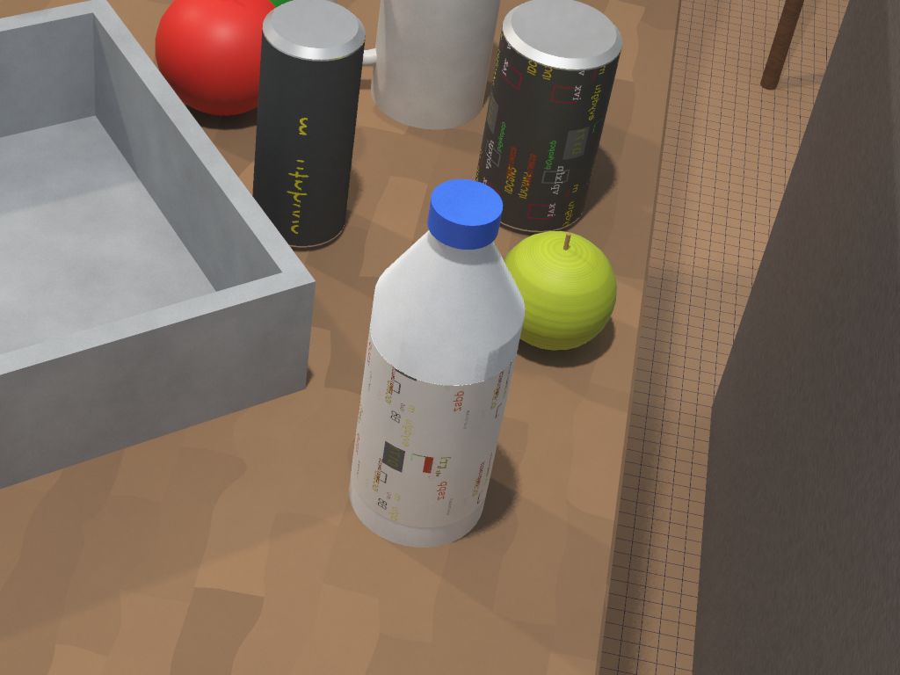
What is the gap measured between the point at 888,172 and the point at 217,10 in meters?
0.670

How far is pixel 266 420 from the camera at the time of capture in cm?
84.7

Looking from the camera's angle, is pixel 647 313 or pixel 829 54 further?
pixel 829 54

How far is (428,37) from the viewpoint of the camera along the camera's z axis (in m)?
0.992

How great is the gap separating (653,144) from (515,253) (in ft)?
0.679

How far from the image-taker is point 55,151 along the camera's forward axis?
0.973 m

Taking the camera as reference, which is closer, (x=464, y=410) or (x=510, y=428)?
(x=464, y=410)

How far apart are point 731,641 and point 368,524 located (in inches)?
38.63

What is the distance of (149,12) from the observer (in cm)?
108.9

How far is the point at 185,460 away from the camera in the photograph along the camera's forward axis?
822mm

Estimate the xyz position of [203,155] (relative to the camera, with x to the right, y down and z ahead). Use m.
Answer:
(-0.127, -0.094, 0.873)

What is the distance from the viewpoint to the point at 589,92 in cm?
91.0

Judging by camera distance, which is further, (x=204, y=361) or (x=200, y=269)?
(x=200, y=269)

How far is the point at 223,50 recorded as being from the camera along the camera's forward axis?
3.178ft

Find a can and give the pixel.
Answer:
(547,111)

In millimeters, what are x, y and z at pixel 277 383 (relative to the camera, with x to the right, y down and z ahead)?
(-87, 23, 851)

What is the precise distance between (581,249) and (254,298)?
18.3cm

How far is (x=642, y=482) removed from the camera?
2127 millimetres
